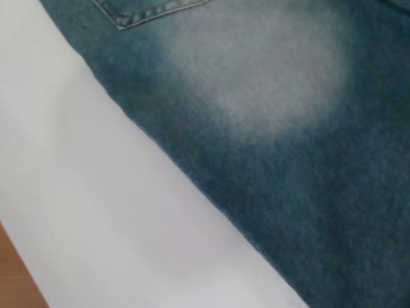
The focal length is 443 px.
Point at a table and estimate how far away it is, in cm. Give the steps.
Location: (89, 199)
Opposite edges: (13, 245), (147, 136)
Size in the image = sqrt((147 - 13)**2 + (245 - 136)**2) = 173 px
Actual size ~ 9.9 cm
Distance from the camera = focal length * actual size / size in the image = 443 * 9.9 / 173 = 25.4 cm
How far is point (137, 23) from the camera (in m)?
0.258
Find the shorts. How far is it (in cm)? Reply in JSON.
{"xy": [294, 102], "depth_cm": 20.8}
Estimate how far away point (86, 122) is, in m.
0.259
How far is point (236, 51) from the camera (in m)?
0.228
